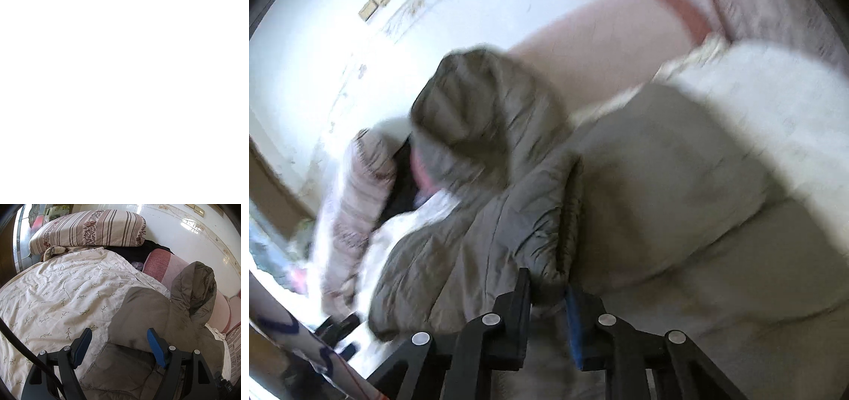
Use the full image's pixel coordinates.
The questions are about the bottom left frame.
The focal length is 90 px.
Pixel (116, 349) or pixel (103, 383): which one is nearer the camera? Pixel (103, 383).
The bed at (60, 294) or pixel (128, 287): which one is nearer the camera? The bed at (60, 294).
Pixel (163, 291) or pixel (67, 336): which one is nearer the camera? Pixel (67, 336).
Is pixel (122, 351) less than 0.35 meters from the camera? Yep.
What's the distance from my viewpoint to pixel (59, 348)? 0.137 meters.
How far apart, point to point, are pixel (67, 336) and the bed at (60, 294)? 0.136 meters.
